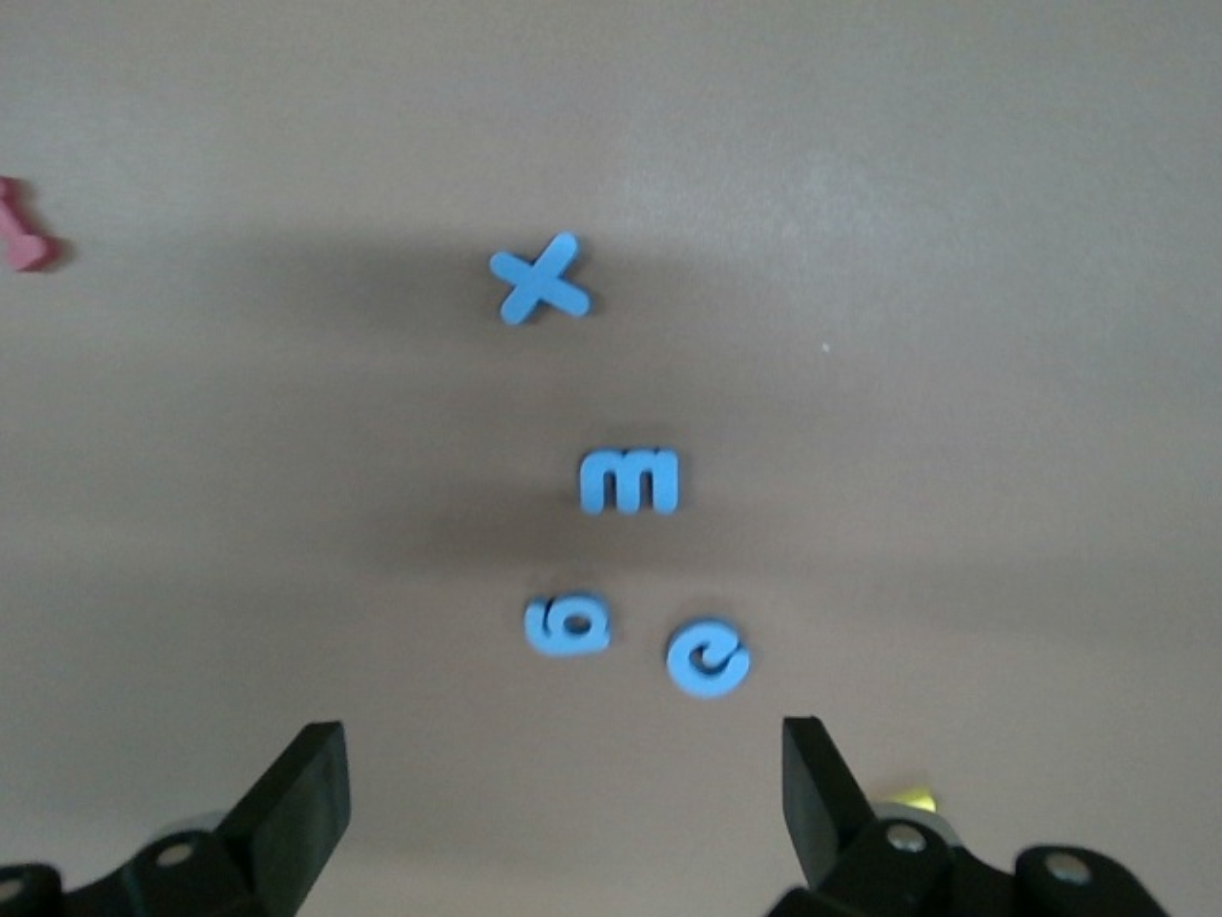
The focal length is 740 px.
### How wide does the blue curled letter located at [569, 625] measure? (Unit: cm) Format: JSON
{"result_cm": 3.3}

